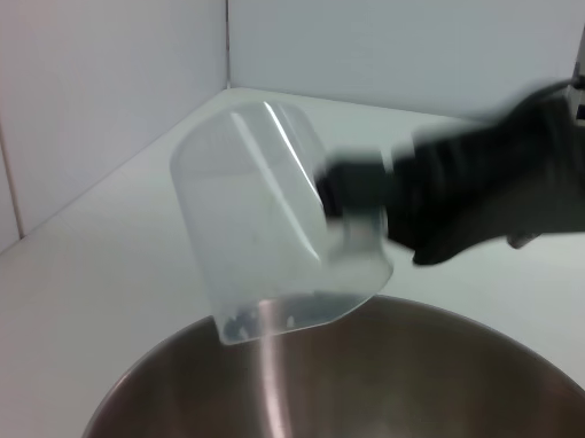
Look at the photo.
Input: How far into the scene is pixel (147, 251), counting from the camera?
A: 55 centimetres
B: 27 centimetres
Output: A
Input: Is it the case that pixel (415, 350) is closer to the camera than pixel (151, 295)?
A: Yes
B: No
Output: A
Input: How far off is the bowl near (460, 396) from whoever took this picture?
A: 59 centimetres
B: 12 centimetres
C: 35 centimetres
D: 21 centimetres
Output: C
